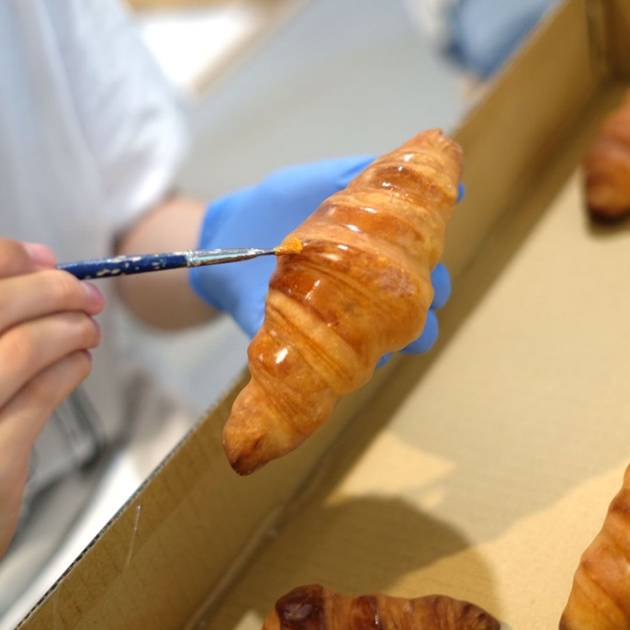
Prompt: Is the width of the glazed croissant near (x=344, y=296) above 9 cm? Return a boolean.
Response: False

Prompt: Is the width of the blue brush handle near (x=125, y=265) above 2 cm? Return a boolean.
Response: False

Prompt: Give me the longest visible dimension of the glazed croissant near (x=344, y=296). [cm] Use a full sentence.
Response: The true length of the glazed croissant near (x=344, y=296), not its pixel size, is 14.7 cm.

Prompt: What's the depth of the blue latex glove near (x=269, y=231) in this frame in cm? Use a full sentence.
Response: The distance from the camera to the blue latex glove near (x=269, y=231) is 53.3 cm.

